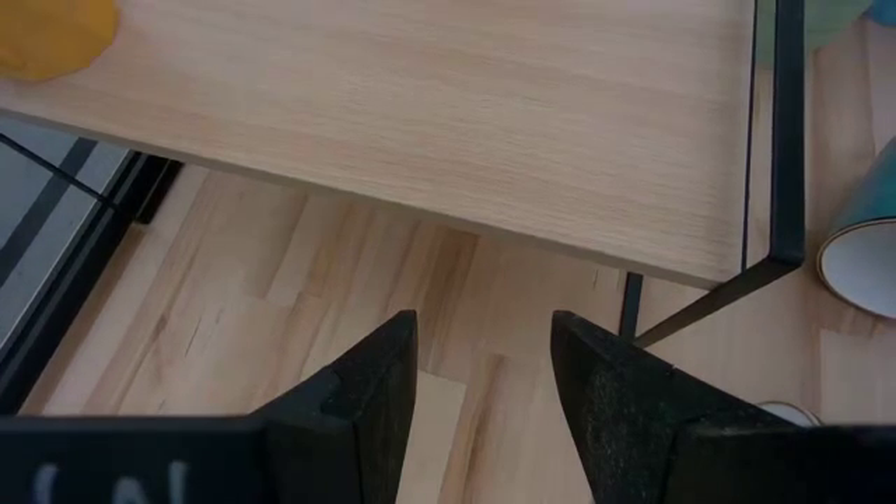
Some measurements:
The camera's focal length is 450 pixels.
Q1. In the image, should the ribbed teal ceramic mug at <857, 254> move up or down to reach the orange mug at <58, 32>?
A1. up

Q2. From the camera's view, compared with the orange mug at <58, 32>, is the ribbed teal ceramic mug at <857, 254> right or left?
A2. right

